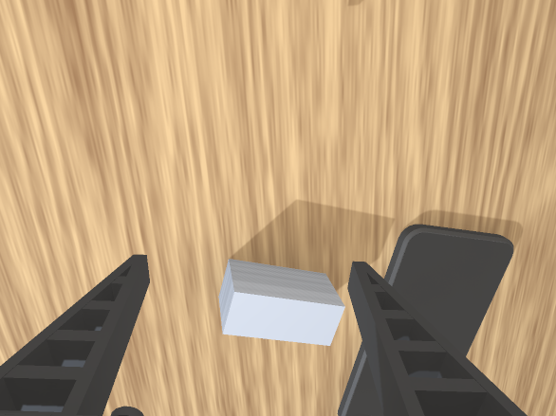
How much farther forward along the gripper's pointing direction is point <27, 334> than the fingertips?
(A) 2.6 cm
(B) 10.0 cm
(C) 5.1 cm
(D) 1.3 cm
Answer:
(C)
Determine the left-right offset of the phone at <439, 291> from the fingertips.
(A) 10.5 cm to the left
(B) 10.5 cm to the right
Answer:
(B)
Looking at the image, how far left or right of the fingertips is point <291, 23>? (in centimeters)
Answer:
1.7 cm to the right.
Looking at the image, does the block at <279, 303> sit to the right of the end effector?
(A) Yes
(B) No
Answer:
(A)
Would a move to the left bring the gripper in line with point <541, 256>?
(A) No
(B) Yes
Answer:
(A)
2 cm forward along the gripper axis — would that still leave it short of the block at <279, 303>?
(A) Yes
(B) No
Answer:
(A)
